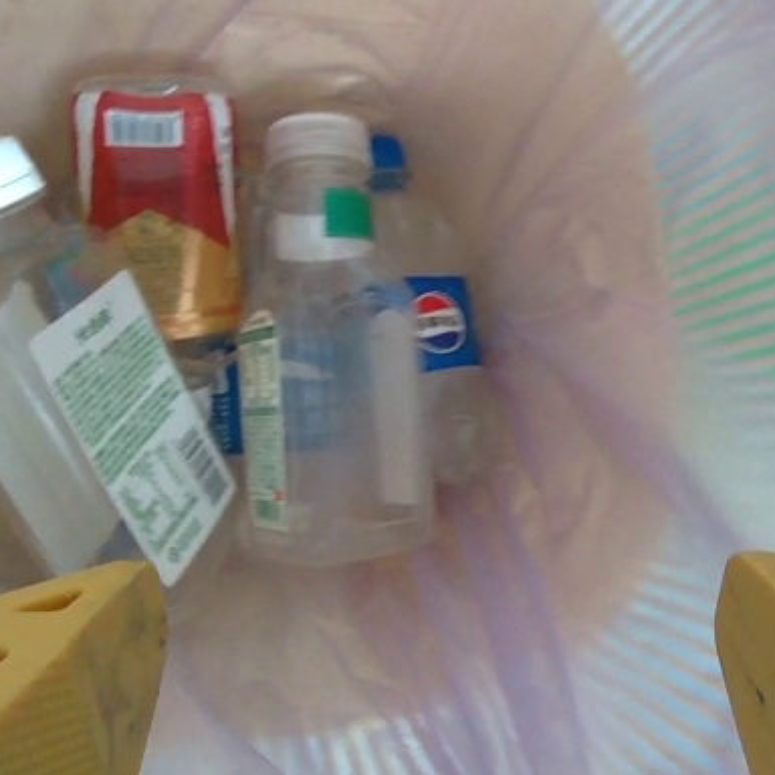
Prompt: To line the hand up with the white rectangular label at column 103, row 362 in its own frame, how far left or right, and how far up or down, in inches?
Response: left 4 / down 2

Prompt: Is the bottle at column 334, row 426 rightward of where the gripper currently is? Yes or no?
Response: no

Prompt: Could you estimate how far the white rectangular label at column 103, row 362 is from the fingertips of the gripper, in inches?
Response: 7

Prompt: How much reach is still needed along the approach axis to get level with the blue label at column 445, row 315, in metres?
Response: 0.23

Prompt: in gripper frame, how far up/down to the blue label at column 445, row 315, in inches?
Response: down 3

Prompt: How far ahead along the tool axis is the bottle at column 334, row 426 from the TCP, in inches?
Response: 7

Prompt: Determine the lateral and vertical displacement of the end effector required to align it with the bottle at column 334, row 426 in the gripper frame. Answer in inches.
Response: left 1 / down 4

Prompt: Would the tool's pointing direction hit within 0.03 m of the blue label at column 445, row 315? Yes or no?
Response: no

